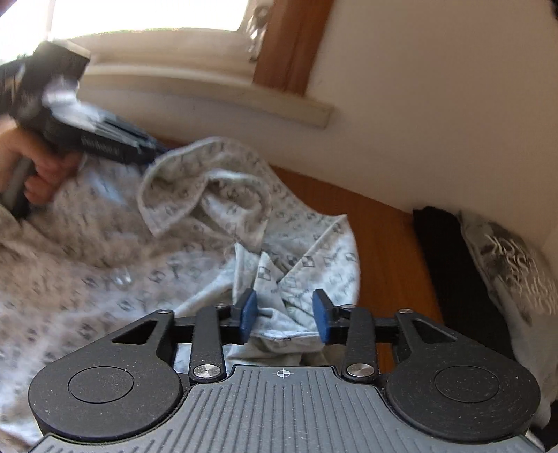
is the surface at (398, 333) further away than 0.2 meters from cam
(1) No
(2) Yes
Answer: 1
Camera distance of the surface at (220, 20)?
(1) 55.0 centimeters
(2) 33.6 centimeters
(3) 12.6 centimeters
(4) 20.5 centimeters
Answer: 2
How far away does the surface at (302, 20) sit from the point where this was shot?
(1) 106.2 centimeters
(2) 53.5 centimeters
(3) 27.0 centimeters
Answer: 3
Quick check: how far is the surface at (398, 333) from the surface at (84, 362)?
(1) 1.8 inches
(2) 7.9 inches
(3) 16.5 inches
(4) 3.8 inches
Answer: 4
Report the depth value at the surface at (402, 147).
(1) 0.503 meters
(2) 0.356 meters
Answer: 2
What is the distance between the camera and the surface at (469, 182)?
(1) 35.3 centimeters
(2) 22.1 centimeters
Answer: 1
